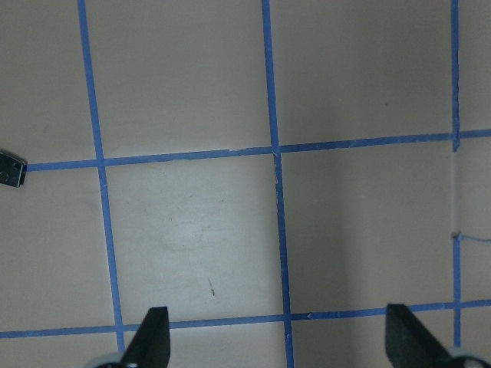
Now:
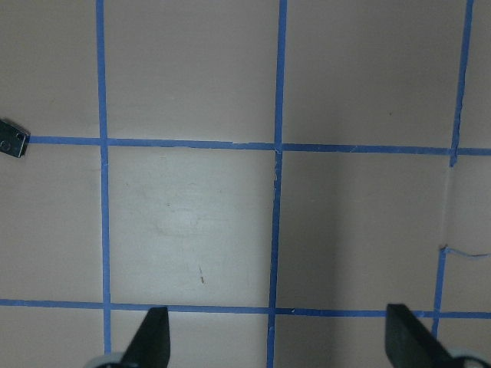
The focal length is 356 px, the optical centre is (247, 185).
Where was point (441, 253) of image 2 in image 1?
[455, 241]
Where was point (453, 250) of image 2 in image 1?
[467, 236]
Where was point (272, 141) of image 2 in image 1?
[269, 144]
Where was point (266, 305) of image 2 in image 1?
[281, 312]
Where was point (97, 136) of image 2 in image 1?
[94, 157]
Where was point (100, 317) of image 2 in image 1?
[114, 340]
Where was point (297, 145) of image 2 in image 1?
[294, 146]
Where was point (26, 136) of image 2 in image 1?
[23, 165]
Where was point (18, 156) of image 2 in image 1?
[16, 185]
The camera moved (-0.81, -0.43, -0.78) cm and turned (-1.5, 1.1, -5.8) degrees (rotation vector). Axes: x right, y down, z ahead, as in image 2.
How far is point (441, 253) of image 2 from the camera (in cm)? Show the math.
Same point in image 1: (455, 241)
Lens distortion: small
Corrected for the turn = (455, 241) rotated by (1.5, -1.1, 5.8) degrees = (439, 251)
Parallax in x = 439 - 441 = -2 px, too small to triangulate
Depth by eye ≈ 50.9 cm
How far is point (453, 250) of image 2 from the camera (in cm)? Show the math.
Same point in image 1: (467, 236)
Lens distortion: small
Corrected for the turn = (467, 236) rotated by (1.5, -1.1, 5.8) degrees = (451, 247)
Parallax in y = 247 - 250 = -3 px, too small to triangulate
Depth by eye ≈ 50.8 cm
